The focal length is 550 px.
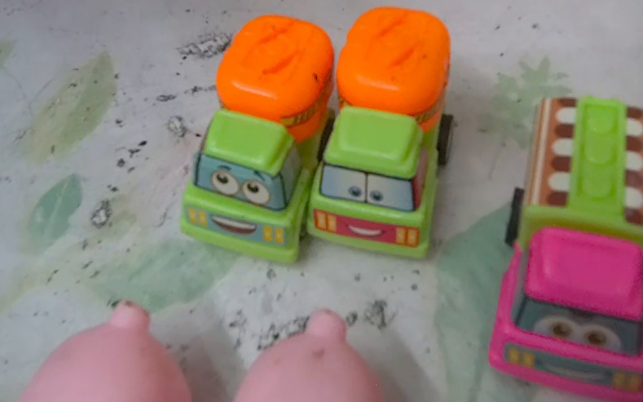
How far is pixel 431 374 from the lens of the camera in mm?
119

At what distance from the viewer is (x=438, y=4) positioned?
0.602 ft

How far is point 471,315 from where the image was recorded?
124mm

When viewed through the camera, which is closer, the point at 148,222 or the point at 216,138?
the point at 216,138

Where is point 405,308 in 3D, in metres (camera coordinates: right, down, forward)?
(0.020, 0.023, 0.128)

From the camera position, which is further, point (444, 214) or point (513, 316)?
point (444, 214)

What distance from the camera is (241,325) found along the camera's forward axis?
0.132 meters

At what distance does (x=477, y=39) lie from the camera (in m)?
0.172

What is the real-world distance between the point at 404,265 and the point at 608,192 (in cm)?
5.1

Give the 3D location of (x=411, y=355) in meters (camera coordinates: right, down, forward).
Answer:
(0.020, 0.031, 0.122)

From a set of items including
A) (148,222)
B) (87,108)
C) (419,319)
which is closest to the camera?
(419,319)

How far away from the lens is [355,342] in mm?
126

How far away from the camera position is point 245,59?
0.412 ft

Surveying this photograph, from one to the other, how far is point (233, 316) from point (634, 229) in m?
0.087

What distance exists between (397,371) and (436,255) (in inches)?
1.08

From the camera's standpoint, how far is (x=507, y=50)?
167 mm

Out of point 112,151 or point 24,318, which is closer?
point 24,318

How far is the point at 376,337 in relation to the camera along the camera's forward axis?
0.125 meters

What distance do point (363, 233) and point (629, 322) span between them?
57 millimetres

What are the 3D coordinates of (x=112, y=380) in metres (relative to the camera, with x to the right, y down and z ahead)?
(-0.036, 0.029, 0.104)

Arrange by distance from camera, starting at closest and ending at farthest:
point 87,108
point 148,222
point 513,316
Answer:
point 513,316
point 148,222
point 87,108

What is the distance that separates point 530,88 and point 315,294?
85mm
